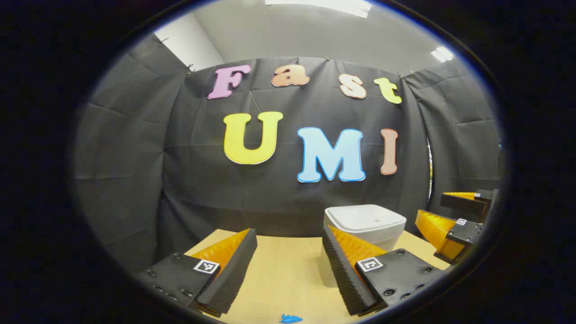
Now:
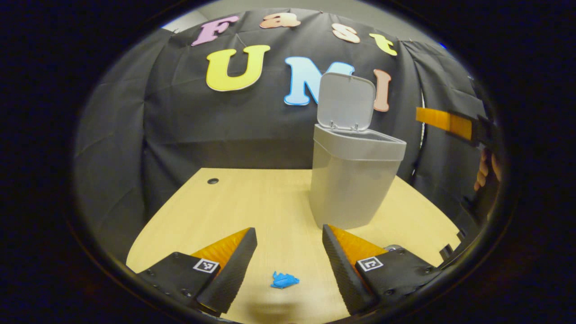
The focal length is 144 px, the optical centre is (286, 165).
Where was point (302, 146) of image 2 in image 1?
[313, 218]
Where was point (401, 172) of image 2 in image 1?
[409, 224]
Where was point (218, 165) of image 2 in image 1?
[234, 229]
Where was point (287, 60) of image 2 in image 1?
[299, 132]
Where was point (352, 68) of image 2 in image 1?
[360, 134]
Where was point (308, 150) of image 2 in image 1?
[318, 222]
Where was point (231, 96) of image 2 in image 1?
[248, 168]
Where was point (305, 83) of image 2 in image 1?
[316, 158]
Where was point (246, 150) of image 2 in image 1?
[261, 220]
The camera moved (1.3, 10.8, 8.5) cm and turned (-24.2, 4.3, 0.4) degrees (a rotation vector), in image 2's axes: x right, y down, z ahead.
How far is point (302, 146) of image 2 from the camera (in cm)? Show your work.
Same point in image 1: (313, 218)
Lens distortion: too large to triangulate
Depth by eye ≈ 77.0 cm
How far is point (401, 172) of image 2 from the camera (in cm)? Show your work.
Same point in image 1: (409, 224)
Lens distortion: too large to triangulate
Depth by eye ≈ 86.6 cm
